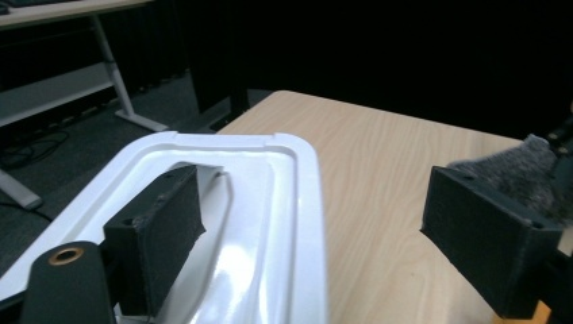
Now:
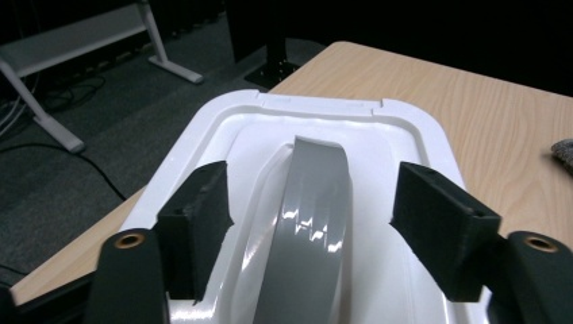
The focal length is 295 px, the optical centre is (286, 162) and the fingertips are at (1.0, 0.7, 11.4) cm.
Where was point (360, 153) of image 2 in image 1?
[248, 177]
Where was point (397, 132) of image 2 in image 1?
[284, 159]
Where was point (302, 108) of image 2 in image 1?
[209, 144]
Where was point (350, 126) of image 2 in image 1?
[246, 155]
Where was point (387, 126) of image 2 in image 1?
[276, 154]
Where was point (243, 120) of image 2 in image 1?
[161, 155]
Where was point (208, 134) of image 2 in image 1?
[127, 167]
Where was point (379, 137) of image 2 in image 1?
[267, 162]
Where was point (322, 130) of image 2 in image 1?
[223, 160]
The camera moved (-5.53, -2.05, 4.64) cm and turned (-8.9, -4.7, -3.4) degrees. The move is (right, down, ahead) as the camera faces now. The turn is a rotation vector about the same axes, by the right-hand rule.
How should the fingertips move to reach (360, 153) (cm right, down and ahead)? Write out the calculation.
Same point in image 1: (248, 177)
Lens distortion: small
Without the rotation = (248, 177) rotated by (8.9, 4.7, 3.4) degrees = (273, 130)
Shift in x = 273 - 360 = -87 px
Pixels from centre = 273 - 286 = -13 px
Depth = (focal length · move right - pixels from centre · move ahead) / shift = (295 · (-5.53) - (-13) · 4.64) / (-87) = (-1631.35 - (-60.32)) / (-87) = -1571.03 / (-87) = 18.1 cm
Right of the camera = (x - centre x) · depth / focal length = (360 - 286) · 18.1 / 295 = 4.5 cm
Down from the camera = (y - centre y) · depth / focal length = (153 - 162) · 18.1 / 295 = -0.6 cm
Offset = (right, down, depth) - fingertips = (4.5, -0.6, 18.1) - (1.0, 0.7, 11.4) = (3.5, -1.3, 6.7) cm
Between the fingers? no
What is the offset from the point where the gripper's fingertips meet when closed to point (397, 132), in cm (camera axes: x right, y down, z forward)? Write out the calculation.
Same point in image 1: (284, 159)
Lens distortion: small
Without the rotation = (284, 159) rotated by (8.9, 4.7, 3.4) degrees = (310, 113)
Shift in x = 310 - 397 = -87 px
Pixels from centre = 310 - 286 = 24 px
Depth = (focal length · move right - pixels from centre · move ahead) / shift = (295 · (-5.53) - 24 · 4.64) / (-87) = (-1631.35 - 111.36) / (-87) = -1742.71 / (-87) = 20.0 cm
Right of the camera = (x - centre x) · depth / focal length = (397 - 286) · 20.0 / 295 = 7.5 cm
Down from the camera = (y - centre y) · depth / focal length = (132 - 162) · 20.0 / 295 = -2.0 cm
Offset = (right, down, depth) - fingertips = (7.5, -2.0, 20.0) - (1.0, 0.7, 11.4) = (6.5, -2.7, 8.6) cm
Between the fingers? no
